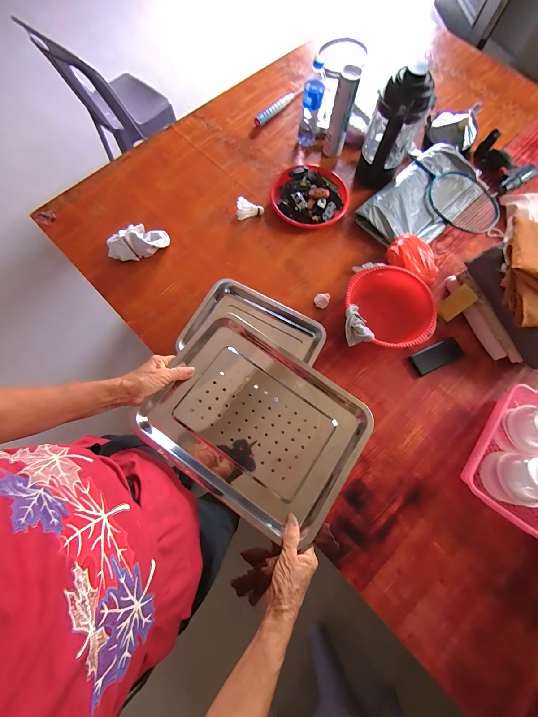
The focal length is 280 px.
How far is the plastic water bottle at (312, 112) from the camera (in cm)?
95.6
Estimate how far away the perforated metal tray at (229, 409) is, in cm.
48.3
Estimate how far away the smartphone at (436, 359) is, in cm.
78.8
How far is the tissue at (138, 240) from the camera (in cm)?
85.1
